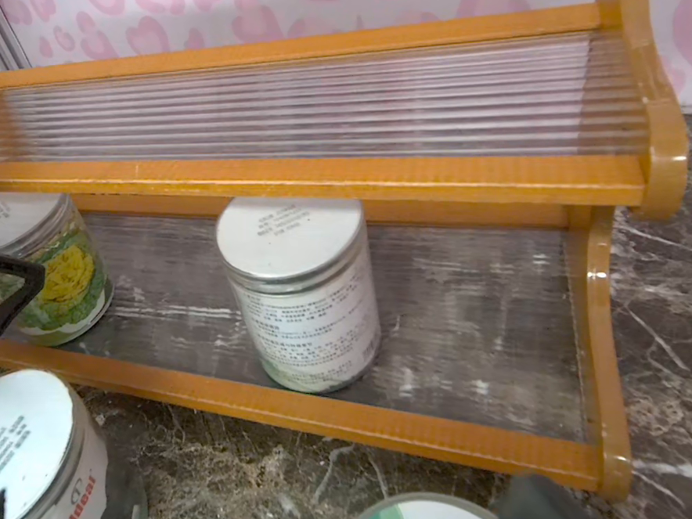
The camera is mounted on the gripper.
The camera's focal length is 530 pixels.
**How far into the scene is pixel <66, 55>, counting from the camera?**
28.4 in.

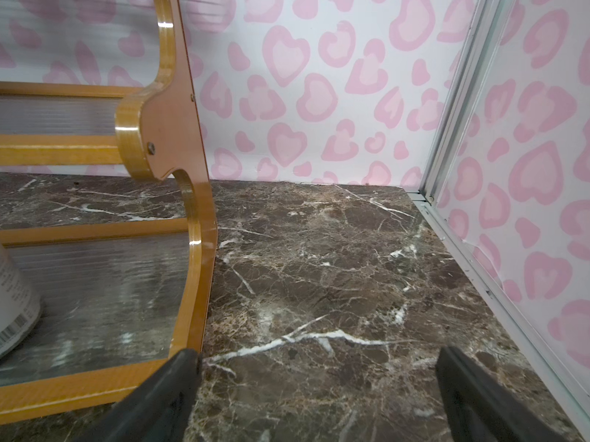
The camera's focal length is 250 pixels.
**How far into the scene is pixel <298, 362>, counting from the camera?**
8.2 in.

